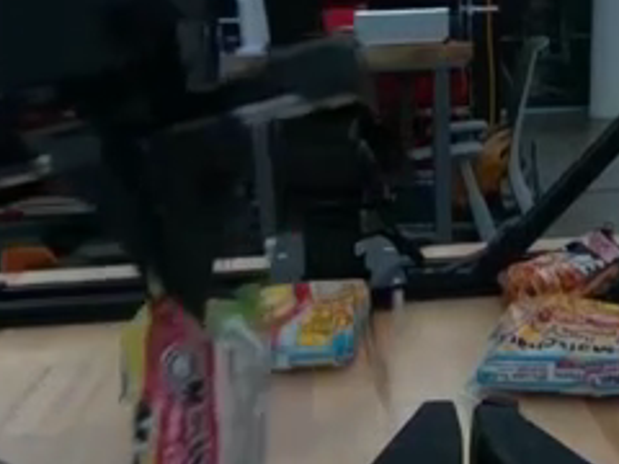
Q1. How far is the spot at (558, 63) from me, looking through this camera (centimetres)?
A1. Approximately 448 centimetres.

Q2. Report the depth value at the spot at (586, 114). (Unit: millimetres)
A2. 4524 millimetres, roughly.

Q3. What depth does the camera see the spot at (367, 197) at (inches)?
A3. Somewhere near 29 inches.

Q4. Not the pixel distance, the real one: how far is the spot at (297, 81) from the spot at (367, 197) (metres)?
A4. ~0.43 metres

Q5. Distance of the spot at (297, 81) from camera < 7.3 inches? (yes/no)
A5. no

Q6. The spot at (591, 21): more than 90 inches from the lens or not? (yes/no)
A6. yes

